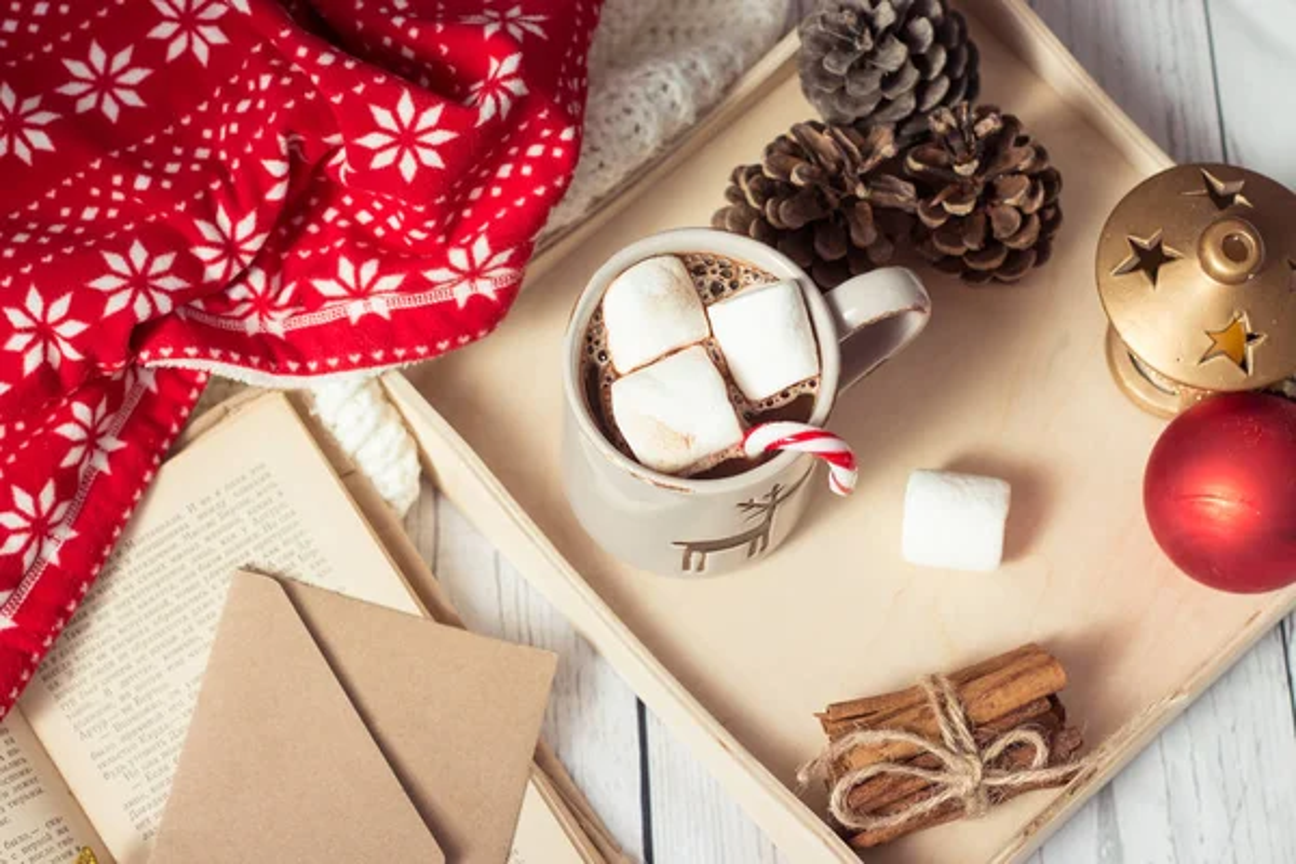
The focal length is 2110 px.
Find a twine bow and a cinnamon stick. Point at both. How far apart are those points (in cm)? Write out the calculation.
Twine bow: at (953, 759), depth ≈ 65.9 cm
Cinnamon stick: at (955, 808), depth ≈ 66.6 cm
Difference in the image plane ≈ 1.7 cm
Depth difference = 66.6 - 65.9 = 0.7 cm
Total distance = √(difference in the image plane² + depth difference²) = √(1.7² + 0.7²) = 1.8 cm
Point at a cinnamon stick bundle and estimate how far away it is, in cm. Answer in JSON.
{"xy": [986, 720], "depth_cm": 66.7}
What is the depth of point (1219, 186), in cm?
67.5
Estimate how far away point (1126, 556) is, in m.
0.705
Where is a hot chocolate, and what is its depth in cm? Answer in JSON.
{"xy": [675, 368], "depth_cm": 62.3}
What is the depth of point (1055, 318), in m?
0.732
